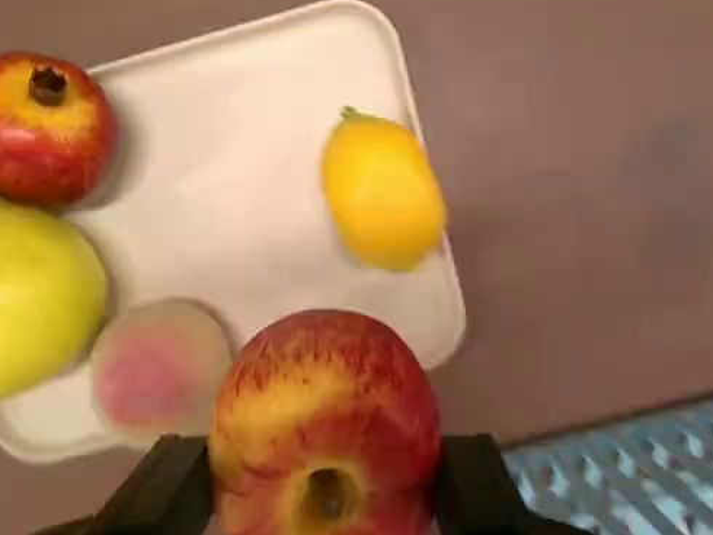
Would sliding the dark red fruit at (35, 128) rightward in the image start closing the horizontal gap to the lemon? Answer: yes
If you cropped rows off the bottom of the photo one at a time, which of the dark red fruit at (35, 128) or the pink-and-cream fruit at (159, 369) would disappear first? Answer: the pink-and-cream fruit
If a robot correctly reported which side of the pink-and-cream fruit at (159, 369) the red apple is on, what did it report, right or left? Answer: right
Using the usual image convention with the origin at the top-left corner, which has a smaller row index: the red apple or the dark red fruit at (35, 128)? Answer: the dark red fruit
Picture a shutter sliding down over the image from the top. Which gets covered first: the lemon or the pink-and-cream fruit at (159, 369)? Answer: the lemon
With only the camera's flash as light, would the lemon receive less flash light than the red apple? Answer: yes
